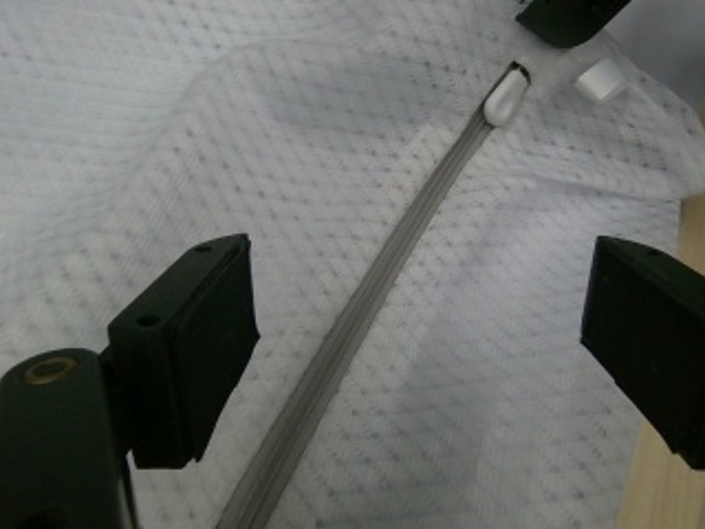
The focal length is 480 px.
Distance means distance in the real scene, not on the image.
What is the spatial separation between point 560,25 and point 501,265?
8.5cm

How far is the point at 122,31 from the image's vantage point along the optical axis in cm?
18.6

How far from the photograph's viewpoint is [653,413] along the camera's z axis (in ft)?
0.270

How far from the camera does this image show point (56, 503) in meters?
0.050

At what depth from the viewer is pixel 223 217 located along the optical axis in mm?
165

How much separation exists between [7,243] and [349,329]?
0.108 m

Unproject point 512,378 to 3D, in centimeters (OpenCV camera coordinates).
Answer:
(5.3, 3.8, 15.5)

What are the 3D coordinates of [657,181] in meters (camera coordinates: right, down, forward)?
(0.122, -0.033, 0.182)

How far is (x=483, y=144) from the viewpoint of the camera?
18.6 cm

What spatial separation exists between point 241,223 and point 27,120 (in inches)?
3.28

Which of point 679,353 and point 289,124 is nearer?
point 679,353

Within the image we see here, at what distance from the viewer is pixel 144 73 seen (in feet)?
0.602

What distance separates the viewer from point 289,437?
0.143 m

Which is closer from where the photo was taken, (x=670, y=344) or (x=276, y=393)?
(x=670, y=344)

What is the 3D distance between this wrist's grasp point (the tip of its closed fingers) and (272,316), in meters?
0.062

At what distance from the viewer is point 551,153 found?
0.186 metres

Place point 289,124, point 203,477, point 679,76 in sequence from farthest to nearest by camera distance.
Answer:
point 679,76 → point 289,124 → point 203,477

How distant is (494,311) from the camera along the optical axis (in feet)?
0.539

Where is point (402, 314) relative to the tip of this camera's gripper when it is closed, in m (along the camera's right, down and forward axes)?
(-0.002, 0.010, 0.049)

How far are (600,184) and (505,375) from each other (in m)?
0.090

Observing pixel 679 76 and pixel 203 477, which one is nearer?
pixel 203 477

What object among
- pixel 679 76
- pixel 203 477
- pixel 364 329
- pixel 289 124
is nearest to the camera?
pixel 203 477

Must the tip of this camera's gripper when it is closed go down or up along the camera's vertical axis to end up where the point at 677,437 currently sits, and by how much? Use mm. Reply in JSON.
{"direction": "down", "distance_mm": 23}

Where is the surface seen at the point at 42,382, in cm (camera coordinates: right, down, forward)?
(-4.1, 1.6, 6.6)

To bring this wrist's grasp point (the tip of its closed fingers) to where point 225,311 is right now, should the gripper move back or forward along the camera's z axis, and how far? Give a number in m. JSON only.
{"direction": "back", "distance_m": 0.023}

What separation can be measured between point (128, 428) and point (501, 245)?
0.453 ft

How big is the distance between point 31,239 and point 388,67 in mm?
134
